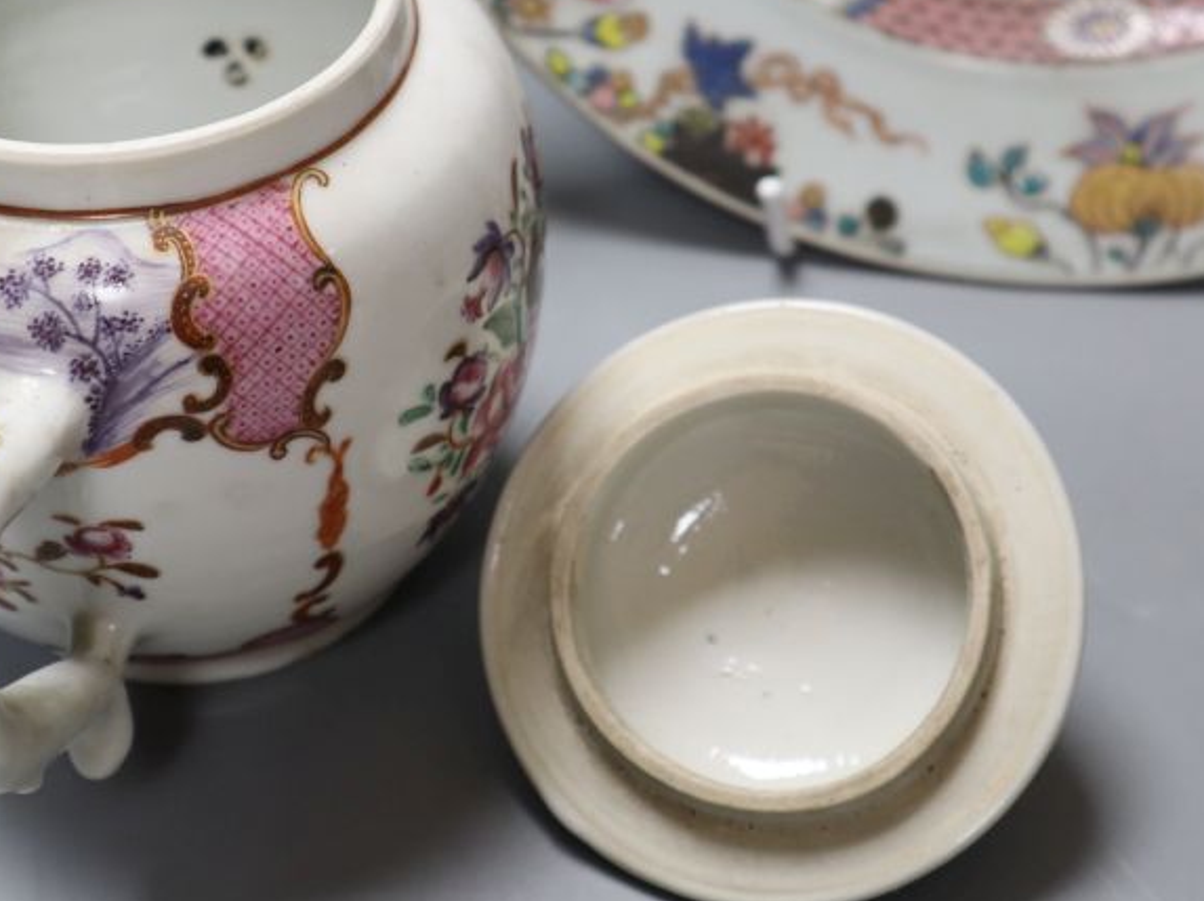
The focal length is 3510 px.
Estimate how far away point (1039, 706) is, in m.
0.54
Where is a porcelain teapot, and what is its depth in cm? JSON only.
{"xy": [135, 271], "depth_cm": 50.5}
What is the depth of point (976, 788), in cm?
54.2
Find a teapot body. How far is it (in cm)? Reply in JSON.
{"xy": [181, 343], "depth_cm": 50.7}
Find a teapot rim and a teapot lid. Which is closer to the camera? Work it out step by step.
Teapot rim: at (127, 156), depth ≈ 50.3 cm
Teapot lid: at (784, 608), depth ≈ 58.1 cm
Compare the depths: 50.3 < 58.1
Closer: teapot rim
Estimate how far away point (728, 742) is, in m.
0.56
